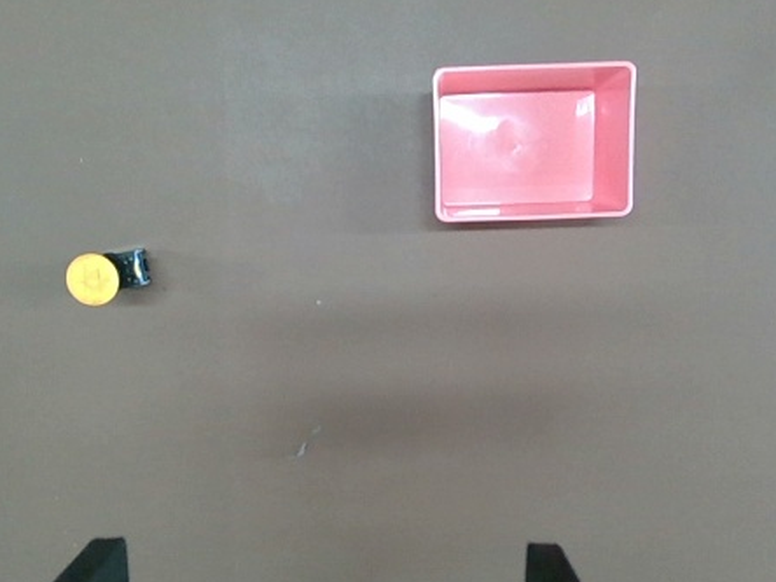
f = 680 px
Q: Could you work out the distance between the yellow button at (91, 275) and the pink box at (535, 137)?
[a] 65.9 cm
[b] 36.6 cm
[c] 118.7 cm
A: [b] 36.6 cm
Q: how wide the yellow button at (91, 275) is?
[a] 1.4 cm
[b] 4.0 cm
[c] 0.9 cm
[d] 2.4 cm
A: [b] 4.0 cm
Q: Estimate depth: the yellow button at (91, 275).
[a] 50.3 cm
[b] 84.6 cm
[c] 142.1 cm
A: [a] 50.3 cm
